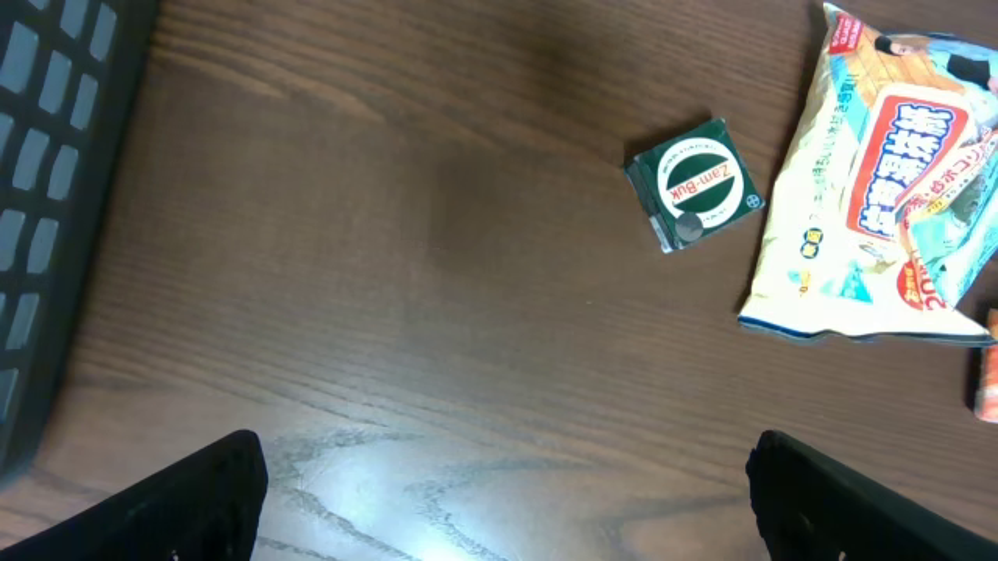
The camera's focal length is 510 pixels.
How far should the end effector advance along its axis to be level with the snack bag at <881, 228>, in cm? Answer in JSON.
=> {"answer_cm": 20.9}
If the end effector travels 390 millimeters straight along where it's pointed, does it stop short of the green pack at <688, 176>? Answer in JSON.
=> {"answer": false}
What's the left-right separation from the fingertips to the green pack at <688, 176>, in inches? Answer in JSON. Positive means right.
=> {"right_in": 4.4}
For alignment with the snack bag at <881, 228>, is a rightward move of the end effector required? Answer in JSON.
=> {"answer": true}
